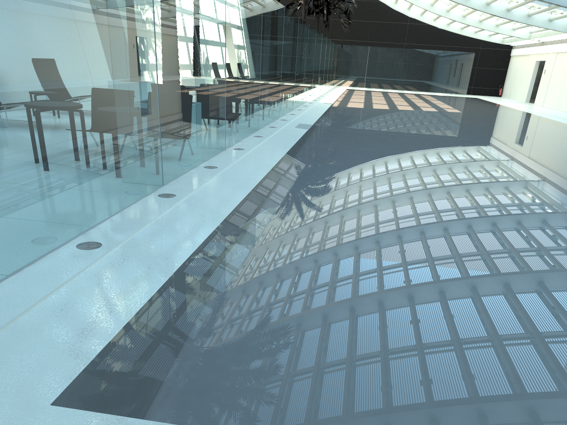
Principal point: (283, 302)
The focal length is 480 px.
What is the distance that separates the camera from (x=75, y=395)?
7.49 feet

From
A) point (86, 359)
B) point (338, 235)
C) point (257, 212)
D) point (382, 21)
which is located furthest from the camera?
point (382, 21)

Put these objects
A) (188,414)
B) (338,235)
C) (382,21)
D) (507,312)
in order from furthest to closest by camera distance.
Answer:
(382,21), (338,235), (507,312), (188,414)

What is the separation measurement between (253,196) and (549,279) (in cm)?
330

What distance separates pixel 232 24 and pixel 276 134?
9.47ft

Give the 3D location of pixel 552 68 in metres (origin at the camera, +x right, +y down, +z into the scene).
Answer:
(14.19, -12.30, 25.43)

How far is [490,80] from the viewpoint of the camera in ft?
112

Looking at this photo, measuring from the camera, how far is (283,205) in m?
5.51

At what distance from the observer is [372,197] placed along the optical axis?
6.05 metres

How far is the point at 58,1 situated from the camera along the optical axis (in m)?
3.46

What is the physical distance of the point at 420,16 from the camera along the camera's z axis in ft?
107

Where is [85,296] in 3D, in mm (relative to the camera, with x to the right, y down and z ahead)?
(-1292, -35, 3151)

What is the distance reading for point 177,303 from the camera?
125 inches

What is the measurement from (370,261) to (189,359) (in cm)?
203

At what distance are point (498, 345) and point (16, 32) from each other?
142 inches

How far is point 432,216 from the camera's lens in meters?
5.45

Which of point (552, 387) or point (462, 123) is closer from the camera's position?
point (552, 387)

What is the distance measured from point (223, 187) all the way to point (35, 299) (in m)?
3.39

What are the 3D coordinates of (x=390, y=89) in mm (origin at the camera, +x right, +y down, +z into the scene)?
(7562, -15035, 34070)

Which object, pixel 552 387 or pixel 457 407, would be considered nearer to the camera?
pixel 457 407

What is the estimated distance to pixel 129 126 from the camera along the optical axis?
4.75 meters

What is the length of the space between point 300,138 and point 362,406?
8.97m
